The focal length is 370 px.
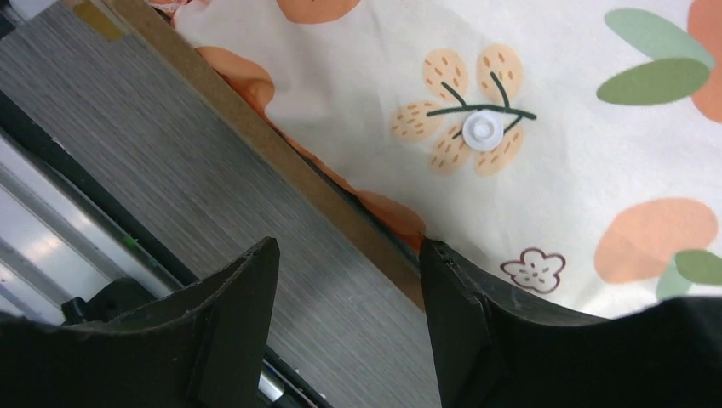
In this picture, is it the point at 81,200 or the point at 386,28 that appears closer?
the point at 386,28

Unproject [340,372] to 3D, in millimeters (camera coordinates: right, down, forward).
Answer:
(-14, 119, 258)

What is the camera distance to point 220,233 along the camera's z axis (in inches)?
9.13

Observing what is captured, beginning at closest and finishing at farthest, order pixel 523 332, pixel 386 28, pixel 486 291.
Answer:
pixel 523 332, pixel 486 291, pixel 386 28

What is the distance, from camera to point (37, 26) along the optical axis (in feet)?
0.658

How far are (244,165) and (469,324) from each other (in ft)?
0.600

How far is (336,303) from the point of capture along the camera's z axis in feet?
0.832

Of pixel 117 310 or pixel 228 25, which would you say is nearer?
pixel 228 25

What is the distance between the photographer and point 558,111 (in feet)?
0.442

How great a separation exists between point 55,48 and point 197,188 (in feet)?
0.347

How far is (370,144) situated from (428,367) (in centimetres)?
20.4

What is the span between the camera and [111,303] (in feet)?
0.702

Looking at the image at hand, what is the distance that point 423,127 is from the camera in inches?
5.38

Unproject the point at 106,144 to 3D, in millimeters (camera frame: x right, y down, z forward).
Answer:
(-149, -35, 213)

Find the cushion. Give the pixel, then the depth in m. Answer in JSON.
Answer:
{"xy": [553, 127], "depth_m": 0.136}

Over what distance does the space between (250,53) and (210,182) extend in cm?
11.6

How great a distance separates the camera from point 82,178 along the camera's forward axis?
214 millimetres

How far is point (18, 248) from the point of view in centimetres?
20.6
